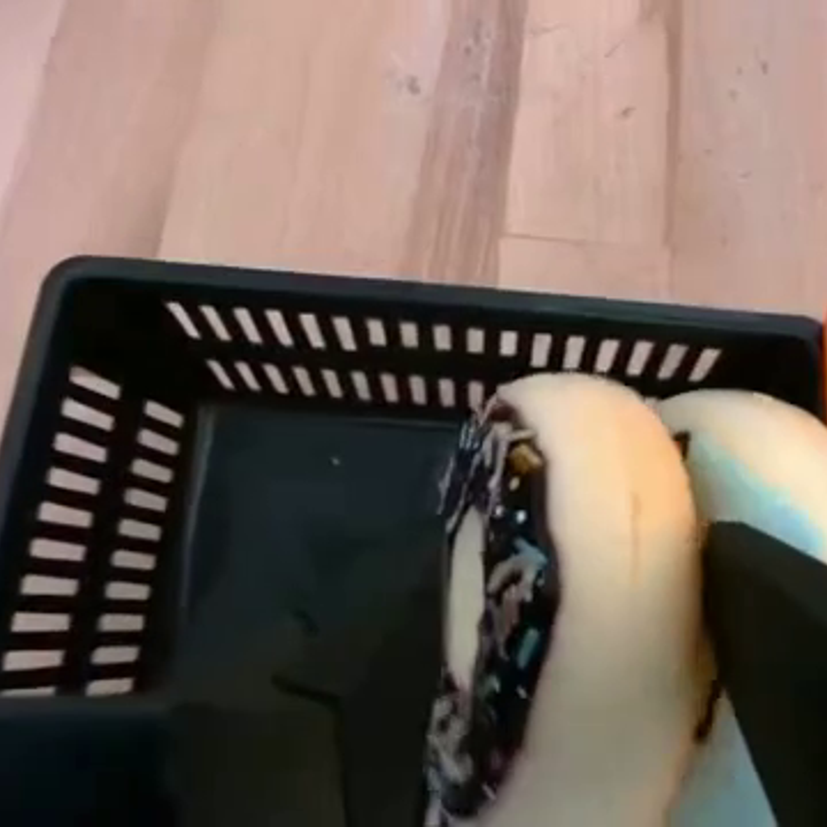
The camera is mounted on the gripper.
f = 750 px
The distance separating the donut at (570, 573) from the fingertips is 0.017 meters.
